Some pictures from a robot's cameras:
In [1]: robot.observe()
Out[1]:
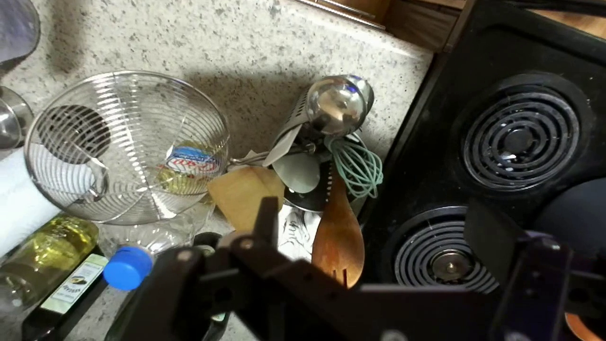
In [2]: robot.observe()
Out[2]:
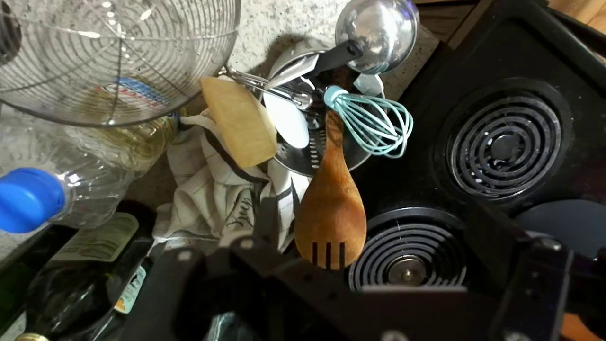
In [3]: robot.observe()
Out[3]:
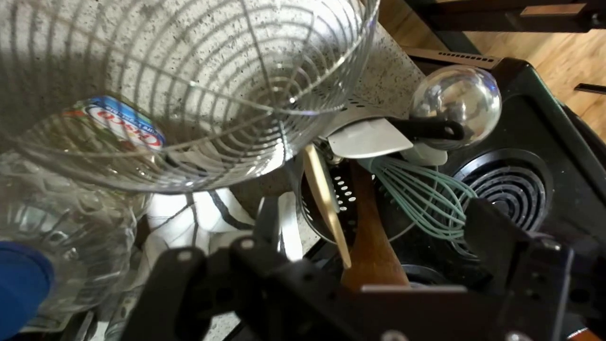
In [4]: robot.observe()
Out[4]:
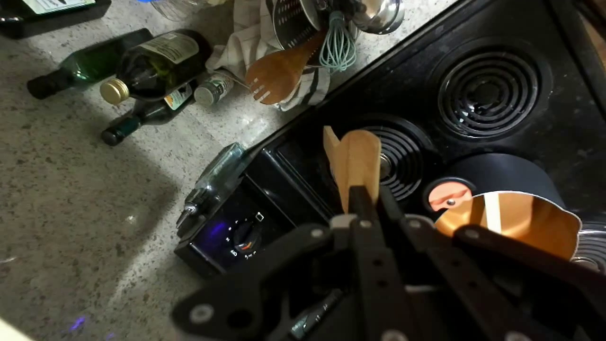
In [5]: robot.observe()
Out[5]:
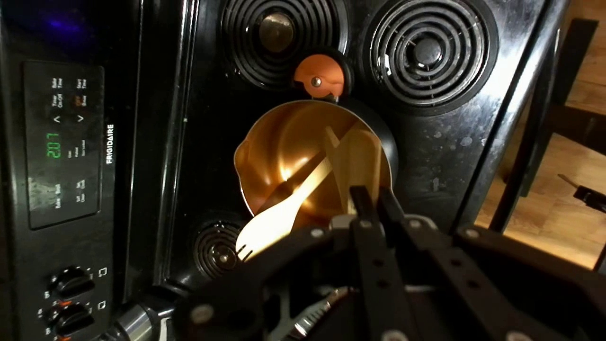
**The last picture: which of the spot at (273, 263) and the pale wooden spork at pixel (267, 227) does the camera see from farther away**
the pale wooden spork at pixel (267, 227)

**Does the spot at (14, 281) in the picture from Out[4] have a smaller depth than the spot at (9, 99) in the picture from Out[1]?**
yes

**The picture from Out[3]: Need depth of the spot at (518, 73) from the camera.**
roughly 413 mm

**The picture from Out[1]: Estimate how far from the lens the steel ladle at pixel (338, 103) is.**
roughly 319 mm

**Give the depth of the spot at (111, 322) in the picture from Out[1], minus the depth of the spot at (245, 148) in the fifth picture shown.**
120 mm

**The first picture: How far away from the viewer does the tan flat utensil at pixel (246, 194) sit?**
roughly 329 mm

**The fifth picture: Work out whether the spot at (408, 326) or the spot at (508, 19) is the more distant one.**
the spot at (508, 19)

